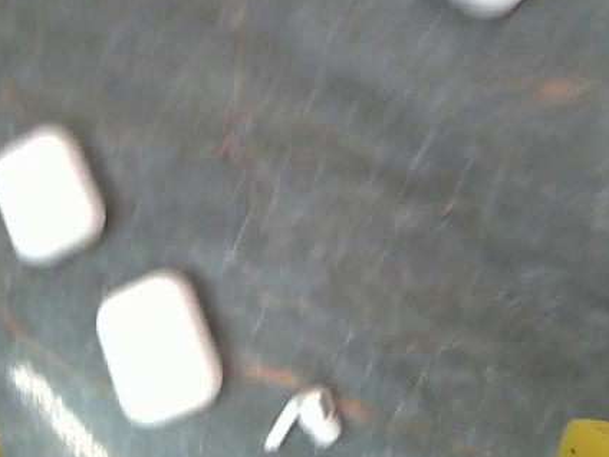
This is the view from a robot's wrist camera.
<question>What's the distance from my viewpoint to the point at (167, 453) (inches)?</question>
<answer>9.2 in</answer>
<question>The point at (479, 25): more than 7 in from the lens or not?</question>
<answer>Yes</answer>
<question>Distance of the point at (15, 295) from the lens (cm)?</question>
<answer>25.6 cm</answer>
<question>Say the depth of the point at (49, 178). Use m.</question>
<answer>0.248 m</answer>
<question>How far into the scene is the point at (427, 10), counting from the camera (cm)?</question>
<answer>27.3 cm</answer>
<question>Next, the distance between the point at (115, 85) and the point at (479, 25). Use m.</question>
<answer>0.179 m</answer>
